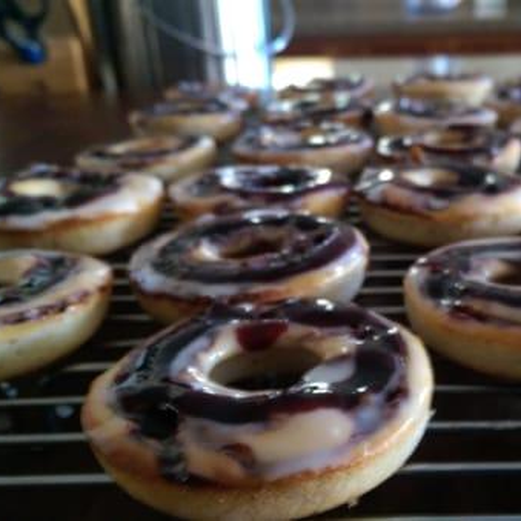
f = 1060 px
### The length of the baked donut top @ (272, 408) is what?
7.4cm

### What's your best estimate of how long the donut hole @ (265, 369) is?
2.7cm

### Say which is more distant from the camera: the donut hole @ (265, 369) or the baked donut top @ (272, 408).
The donut hole

